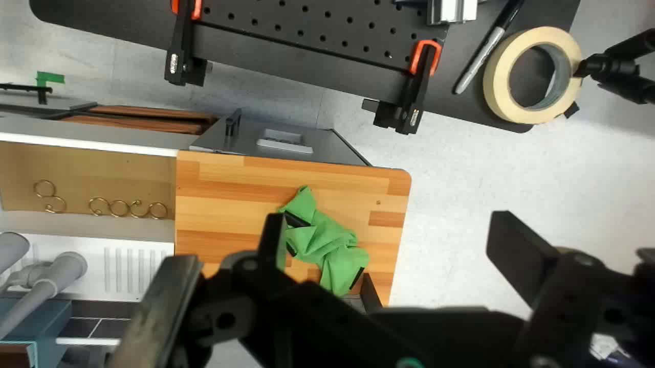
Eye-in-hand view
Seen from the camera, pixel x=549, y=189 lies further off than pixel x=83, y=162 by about 73.5 centimetres.
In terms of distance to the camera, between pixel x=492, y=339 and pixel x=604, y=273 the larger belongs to pixel x=604, y=273.
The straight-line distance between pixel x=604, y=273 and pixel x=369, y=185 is 54.4 centimetres.
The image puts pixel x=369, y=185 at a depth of 65.5 centimetres.
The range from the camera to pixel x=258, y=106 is 117.9 centimetres.
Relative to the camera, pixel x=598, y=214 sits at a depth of 147.4 centimetres.
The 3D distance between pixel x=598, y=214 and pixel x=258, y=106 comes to 136.3 centimetres.
